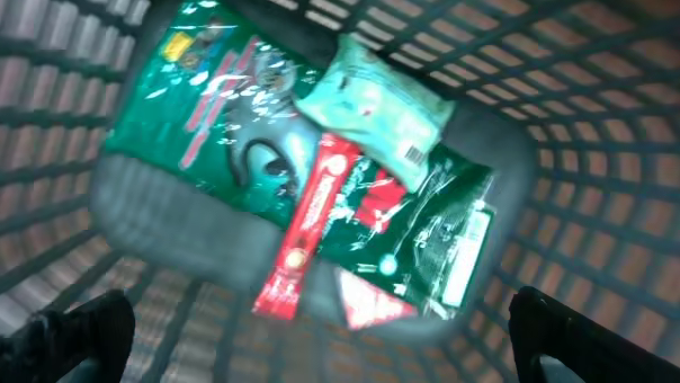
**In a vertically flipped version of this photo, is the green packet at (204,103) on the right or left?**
Left.

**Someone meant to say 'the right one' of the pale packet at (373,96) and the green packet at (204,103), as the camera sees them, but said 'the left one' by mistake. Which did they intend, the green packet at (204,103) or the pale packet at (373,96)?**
The pale packet.

